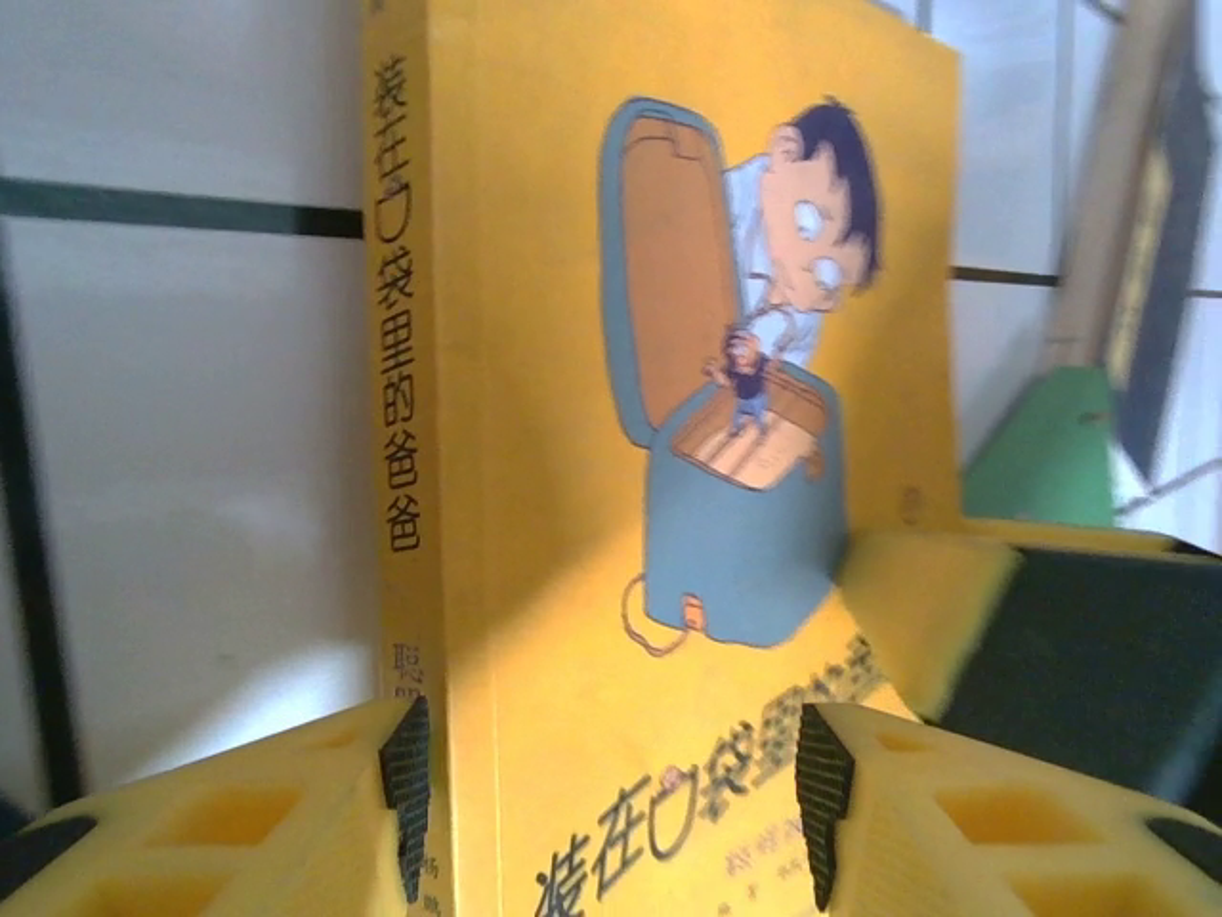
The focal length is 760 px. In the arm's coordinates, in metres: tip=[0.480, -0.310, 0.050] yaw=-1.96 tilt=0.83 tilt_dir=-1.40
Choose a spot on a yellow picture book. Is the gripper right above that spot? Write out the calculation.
Yellow picture book: at (554, 381)
Spot straight below the gripper: (532, 699)
Gap right in the image ≈ 0.004 m
Gap up in the image ≈ 0.045 m
Image right, in the arm's axes = (cos(yaw), sin(yaw)) = (cos(-1.96), sin(-1.96)) = (-0.379, -0.925)
Image up, in the arm's axes = (-sin(yaw), cos(yaw)) = (0.925, -0.379)
Move = gap right × image right + gap up × image up = 0.004 × (-0.379, -0.925) + 0.045 × (0.925, -0.379) = (0.040, -0.021) m
Goal = tip + move = (0.480, -0.310) + (0.040, -0.021) = (0.520, -0.331) m
Distance to move = √(0.040² + (-0.021)²) = 0.045 m
Lined up (within 0.02 m)? 0.045 ≥ 0.02, so no
